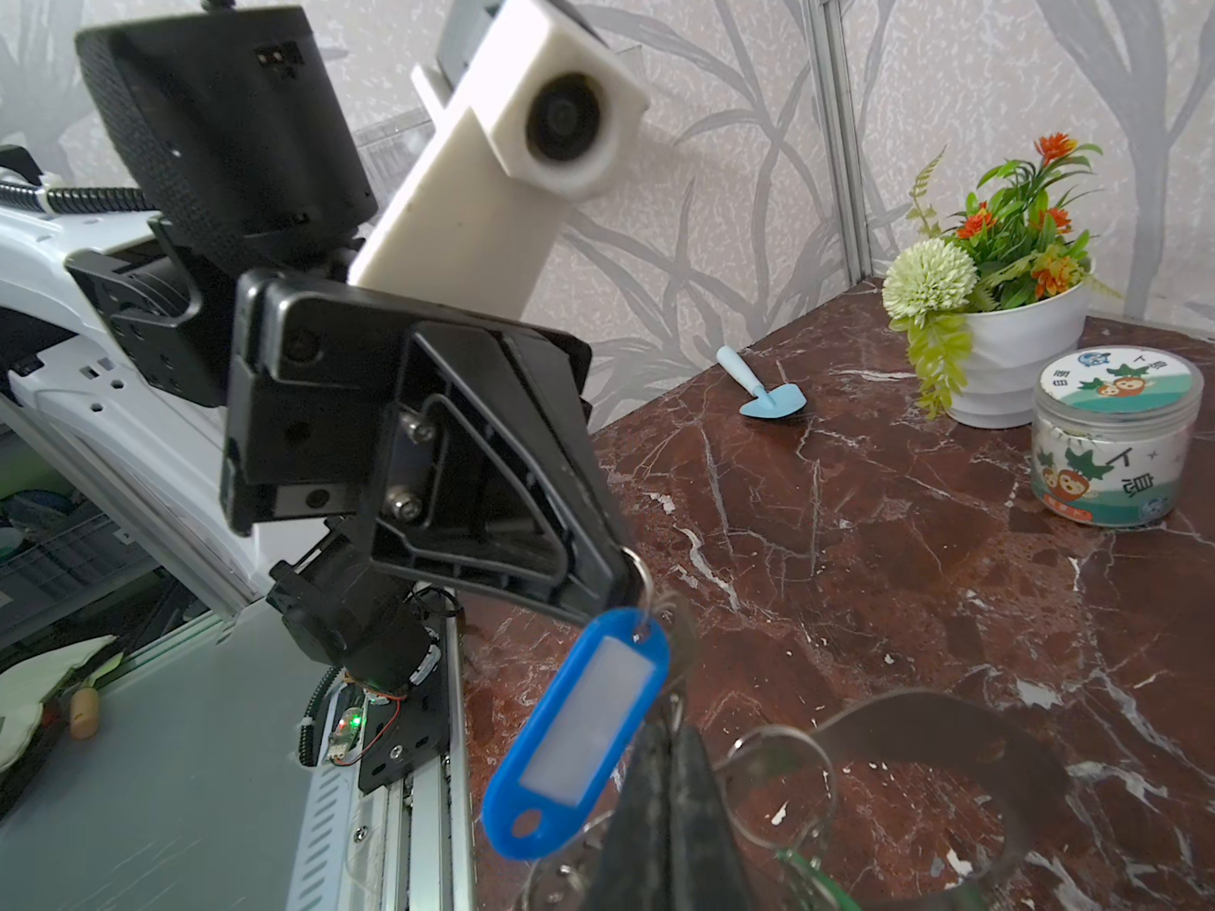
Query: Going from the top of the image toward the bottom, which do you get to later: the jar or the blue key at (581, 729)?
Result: the blue key
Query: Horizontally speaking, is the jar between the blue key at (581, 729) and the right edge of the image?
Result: yes
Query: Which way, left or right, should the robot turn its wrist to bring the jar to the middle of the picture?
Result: right
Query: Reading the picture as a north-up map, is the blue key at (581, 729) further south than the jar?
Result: yes
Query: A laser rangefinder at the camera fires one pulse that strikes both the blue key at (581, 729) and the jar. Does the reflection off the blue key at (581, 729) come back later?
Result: no
